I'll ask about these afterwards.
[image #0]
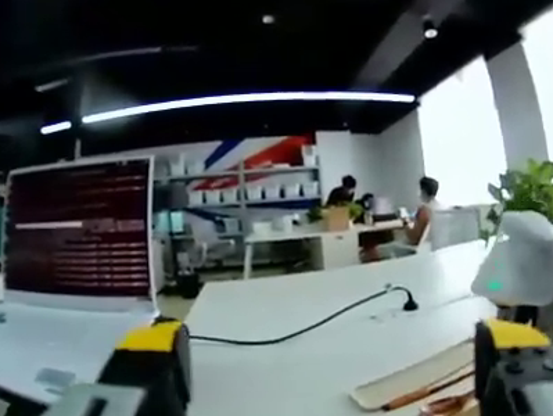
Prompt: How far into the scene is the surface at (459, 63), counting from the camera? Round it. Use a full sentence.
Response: The surface at (459, 63) has a depth from the camera of 2.8 m.

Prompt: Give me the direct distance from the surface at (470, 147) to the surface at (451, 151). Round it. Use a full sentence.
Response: The straight-line distance between the surface at (470, 147) and the surface at (451, 151) is 0.4 m.

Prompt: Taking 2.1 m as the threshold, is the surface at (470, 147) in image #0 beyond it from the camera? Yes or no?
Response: Yes.

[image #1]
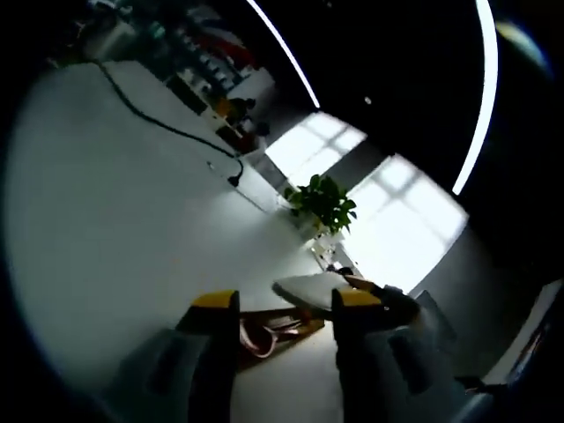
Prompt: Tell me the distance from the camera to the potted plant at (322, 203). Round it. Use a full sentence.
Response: The estimated depth of the potted plant at (322, 203) from the camera is 1.0 m.

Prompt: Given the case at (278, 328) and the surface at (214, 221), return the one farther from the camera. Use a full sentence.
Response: Between the case at (278, 328) and the surface at (214, 221), the one lying at greater depth is the surface at (214, 221).

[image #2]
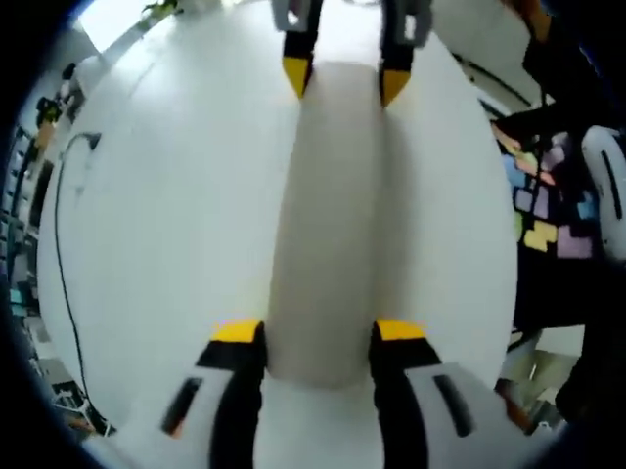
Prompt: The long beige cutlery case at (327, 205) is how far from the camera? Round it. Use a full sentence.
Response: The picture puts the long beige cutlery case at (327, 205) at a depth of 0.1 m.

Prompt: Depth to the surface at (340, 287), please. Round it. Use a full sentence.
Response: The distance from the camera to the surface at (340, 287) is 0.1 m.

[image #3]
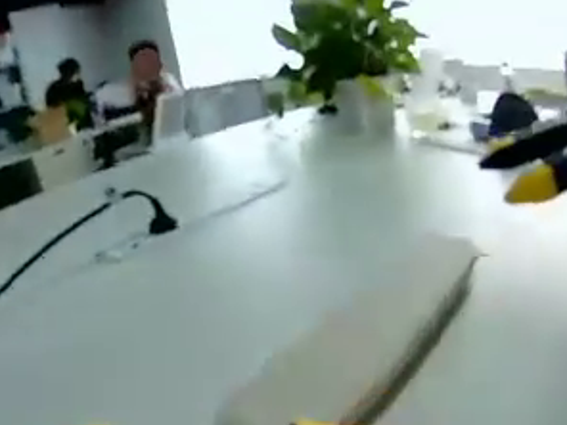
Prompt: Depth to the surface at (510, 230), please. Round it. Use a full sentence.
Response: Seen from the camera, the surface at (510, 230) lies at a depth of 0.4 m.

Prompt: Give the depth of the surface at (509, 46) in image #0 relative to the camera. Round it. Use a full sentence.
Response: The distance between the camera and the surface at (509, 46) in image #0 comes out to 1.9 m.

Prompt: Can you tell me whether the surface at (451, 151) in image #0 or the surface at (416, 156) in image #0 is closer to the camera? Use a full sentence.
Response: Of the two, the surface at (451, 151) in image #0 and the surface at (416, 156) in image #0, the one nearest the camera is the surface at (451, 151) in image #0.

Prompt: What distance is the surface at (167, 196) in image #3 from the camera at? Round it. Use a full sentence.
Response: The surface at (167, 196) in image #3 has a depth from the camera of 0.6 m.

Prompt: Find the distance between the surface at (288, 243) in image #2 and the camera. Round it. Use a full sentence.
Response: The estimated depth of the surface at (288, 243) in image #2 from the camera is 0.1 m.

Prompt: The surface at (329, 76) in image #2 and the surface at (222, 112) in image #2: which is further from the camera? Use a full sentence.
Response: In terms of distance to the camera, between the surface at (329, 76) in image #2 and the surface at (222, 112) in image #2 the larger belongs to the surface at (222, 112) in image #2.

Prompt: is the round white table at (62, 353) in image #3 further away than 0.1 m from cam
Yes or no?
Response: Yes.

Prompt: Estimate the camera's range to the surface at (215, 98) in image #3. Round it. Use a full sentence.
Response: The z-distance from the camera to the surface at (215, 98) in image #3 is 2.5 m.

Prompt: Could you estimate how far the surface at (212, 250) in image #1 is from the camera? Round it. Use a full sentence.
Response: The surface at (212, 250) in image #1 appears at a camera distance of 0.2 m.

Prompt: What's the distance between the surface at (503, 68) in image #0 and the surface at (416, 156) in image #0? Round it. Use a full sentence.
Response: The distance from the surface at (503, 68) in image #0 to the surface at (416, 156) in image #0 is 2.3 m.

